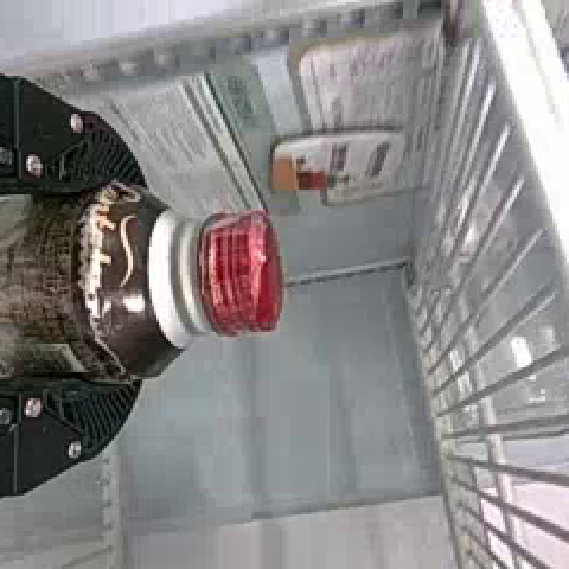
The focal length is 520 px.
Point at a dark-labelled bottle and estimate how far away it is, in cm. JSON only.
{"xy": [60, 285], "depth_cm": 13.1}
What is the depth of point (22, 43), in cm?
18.0
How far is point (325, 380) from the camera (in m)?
0.455
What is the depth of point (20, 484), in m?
0.118
